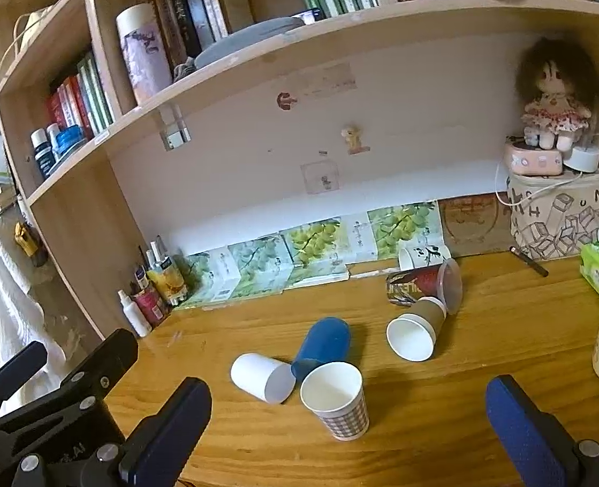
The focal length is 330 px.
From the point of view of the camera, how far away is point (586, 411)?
23.3cm

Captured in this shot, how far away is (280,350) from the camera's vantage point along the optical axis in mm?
551

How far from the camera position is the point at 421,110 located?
58.0cm

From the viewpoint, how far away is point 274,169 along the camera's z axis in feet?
2.349

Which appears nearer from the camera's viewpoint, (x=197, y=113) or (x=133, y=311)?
(x=197, y=113)

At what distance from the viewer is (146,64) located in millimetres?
395

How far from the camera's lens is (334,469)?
1.044ft

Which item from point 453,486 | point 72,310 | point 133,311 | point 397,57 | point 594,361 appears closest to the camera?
point 453,486

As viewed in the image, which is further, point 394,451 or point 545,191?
point 545,191

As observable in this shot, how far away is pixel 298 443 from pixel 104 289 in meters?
0.626

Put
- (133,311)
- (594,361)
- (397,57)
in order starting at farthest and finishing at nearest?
(133,311) → (397,57) → (594,361)

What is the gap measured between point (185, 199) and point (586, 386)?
0.885 metres

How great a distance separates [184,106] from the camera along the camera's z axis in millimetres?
685

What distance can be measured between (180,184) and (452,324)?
0.686 meters

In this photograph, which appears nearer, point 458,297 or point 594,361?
point 594,361

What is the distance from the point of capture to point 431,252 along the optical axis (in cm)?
56.4

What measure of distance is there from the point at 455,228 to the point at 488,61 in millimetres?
374

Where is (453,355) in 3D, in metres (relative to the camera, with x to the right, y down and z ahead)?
(0.213, 0.154, 0.405)

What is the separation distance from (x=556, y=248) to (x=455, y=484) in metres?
0.469

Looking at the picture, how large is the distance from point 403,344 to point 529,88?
0.530 m

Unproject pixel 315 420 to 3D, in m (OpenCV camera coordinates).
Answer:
(0.016, 0.234, 0.394)

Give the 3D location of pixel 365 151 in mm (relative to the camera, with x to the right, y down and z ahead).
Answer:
(129, -189, 649)

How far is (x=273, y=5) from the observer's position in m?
0.540
